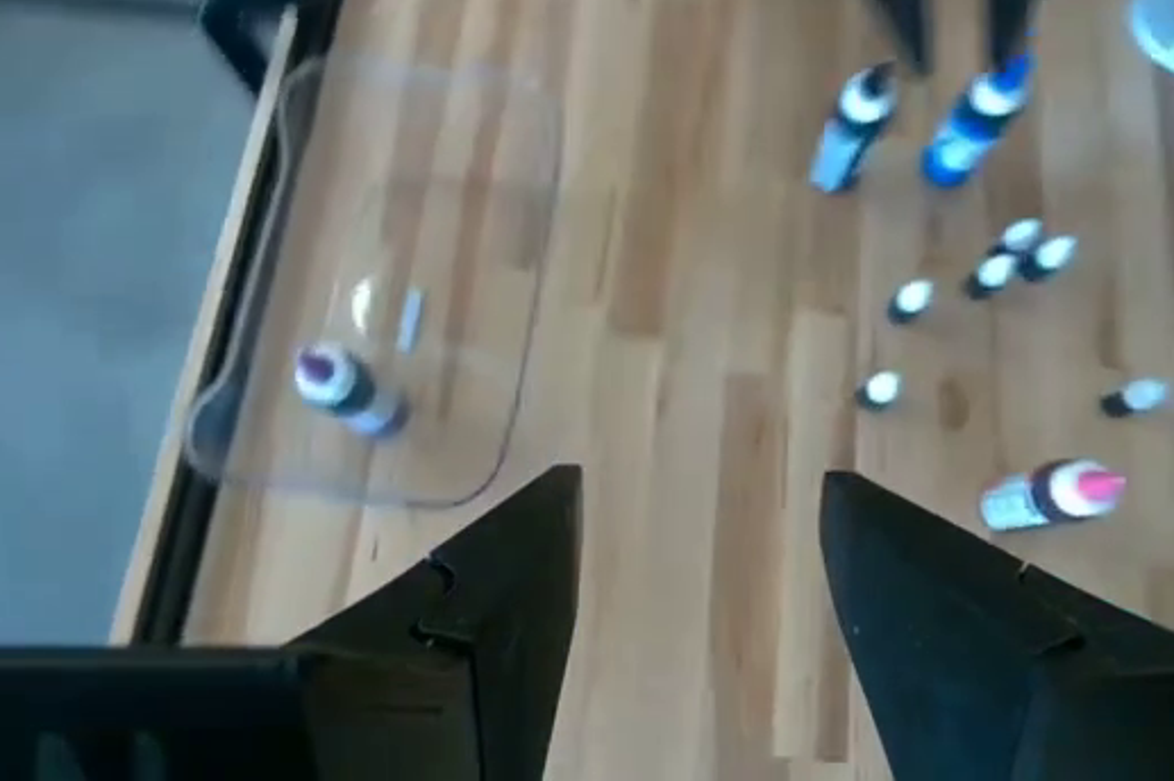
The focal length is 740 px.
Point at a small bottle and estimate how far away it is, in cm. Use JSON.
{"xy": [1068, 493], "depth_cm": 37.9}
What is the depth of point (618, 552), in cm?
45.9
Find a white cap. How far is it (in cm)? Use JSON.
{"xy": [882, 384], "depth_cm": 45.6}
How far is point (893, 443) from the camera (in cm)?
47.9
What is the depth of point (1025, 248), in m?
0.478
